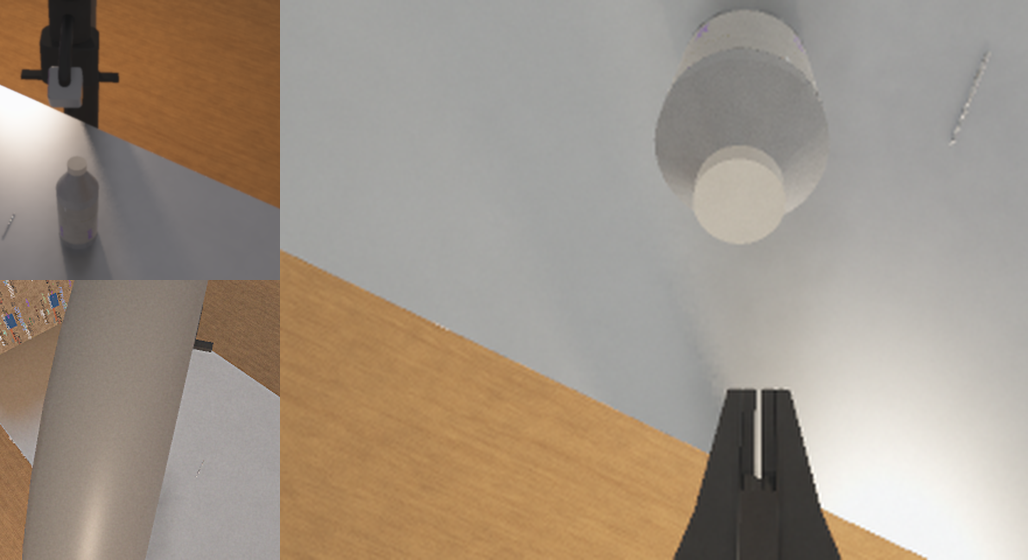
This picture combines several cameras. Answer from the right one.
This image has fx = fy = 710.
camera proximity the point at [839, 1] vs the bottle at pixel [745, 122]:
The bottle at pixel [745, 122]
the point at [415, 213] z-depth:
454 mm
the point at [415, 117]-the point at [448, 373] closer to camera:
The point at [415, 117]
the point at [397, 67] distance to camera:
408 mm
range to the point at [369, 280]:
483 mm
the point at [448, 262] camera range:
469 mm
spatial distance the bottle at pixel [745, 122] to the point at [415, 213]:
276 mm
